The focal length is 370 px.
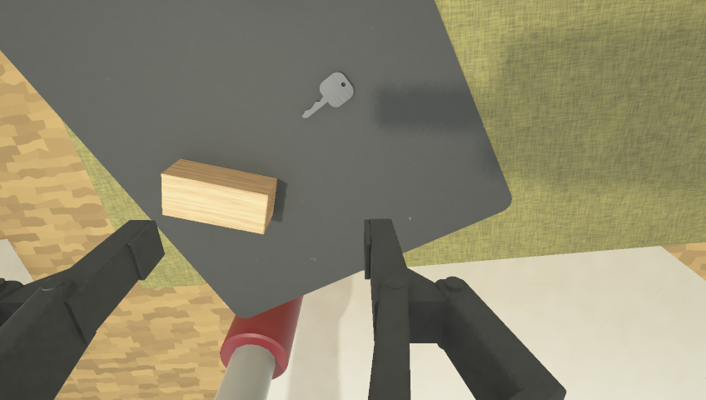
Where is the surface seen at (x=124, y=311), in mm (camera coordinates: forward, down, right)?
(1324, 402, -826)

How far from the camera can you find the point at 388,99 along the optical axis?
1.127ft

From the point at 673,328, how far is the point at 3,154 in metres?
1.688

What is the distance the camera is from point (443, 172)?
1.228 feet

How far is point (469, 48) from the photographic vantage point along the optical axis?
1.061ft

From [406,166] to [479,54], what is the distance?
120 millimetres

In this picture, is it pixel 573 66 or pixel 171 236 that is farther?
pixel 171 236

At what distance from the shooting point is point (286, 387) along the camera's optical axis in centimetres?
65.7

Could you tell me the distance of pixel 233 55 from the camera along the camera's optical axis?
33.0cm

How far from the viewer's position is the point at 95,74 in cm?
34.1

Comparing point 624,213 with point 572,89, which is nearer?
point 572,89

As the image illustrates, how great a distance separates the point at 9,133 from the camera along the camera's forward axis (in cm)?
103.6

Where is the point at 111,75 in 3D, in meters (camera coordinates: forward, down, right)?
(0.341, -0.116, -0.225)

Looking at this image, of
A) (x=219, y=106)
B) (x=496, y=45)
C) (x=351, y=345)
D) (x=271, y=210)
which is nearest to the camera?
(x=496, y=45)

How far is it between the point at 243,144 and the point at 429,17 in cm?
20.9

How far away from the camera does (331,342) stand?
73.7 cm

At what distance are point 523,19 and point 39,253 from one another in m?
1.534
